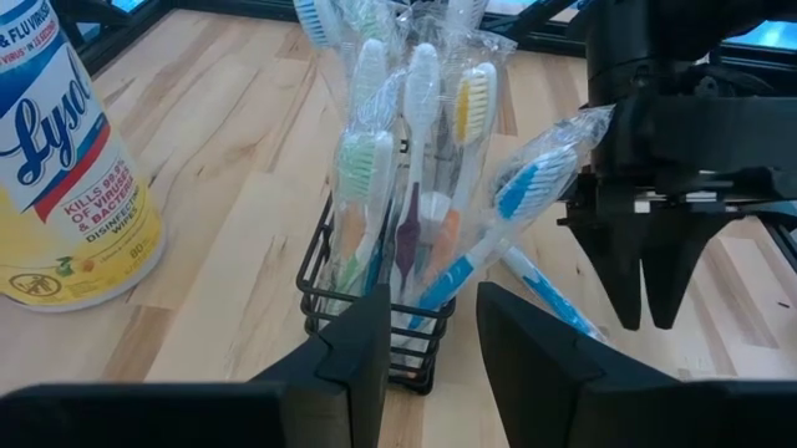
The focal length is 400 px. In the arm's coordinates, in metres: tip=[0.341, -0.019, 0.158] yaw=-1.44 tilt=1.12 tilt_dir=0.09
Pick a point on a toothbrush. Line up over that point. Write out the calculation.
Toothbrush: pixel (421, 87)
Going straight down, the gripper lands: below the image
Error right in the image ≈ -0.003 m
Error up in the image ≈ 0.081 m
Image right, in the arm's axes = (cos(yaw), sin(yaw)) = (cos(-1.44), sin(-1.44)) = (0.130, -0.991)
Image up, in the arm's axes = (-sin(yaw), cos(yaw)) = (0.991, 0.130)
Move = error right × image right + error up × image up = -0.003 × (0.130, -0.991) + 0.081 × (0.991, 0.130) = (0.080, 0.014) m
New position = tip + move = (0.341, -0.019) + (0.080, 0.014) = (0.421, -0.005) m
Length of the move = √(0.080² + 0.014²) = 0.081 m
Lined up before moving (within 0.02 m)? 0.081 ≥ 0.02, so no
